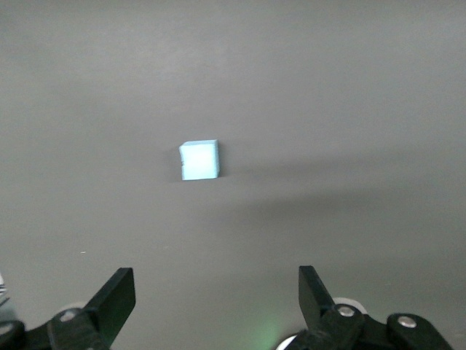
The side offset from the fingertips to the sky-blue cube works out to two inches left.
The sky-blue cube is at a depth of twenty inches.
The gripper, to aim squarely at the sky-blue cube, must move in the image up.
